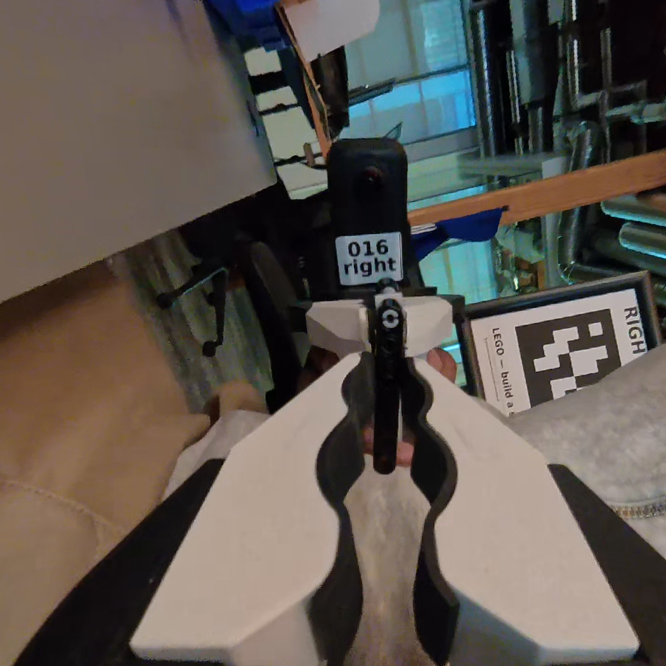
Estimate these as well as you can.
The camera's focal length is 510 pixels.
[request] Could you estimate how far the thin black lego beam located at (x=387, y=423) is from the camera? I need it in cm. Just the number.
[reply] 14
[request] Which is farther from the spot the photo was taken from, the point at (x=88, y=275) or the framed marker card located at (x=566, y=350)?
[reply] framed marker card located at (x=566, y=350)
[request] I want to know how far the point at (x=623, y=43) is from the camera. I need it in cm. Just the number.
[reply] 382
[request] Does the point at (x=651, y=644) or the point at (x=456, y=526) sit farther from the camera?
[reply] point at (x=456, y=526)
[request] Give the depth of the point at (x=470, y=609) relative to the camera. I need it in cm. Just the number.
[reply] 6
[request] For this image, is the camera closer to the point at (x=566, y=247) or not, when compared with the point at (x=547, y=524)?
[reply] No
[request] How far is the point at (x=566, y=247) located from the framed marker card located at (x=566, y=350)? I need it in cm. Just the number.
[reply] 371
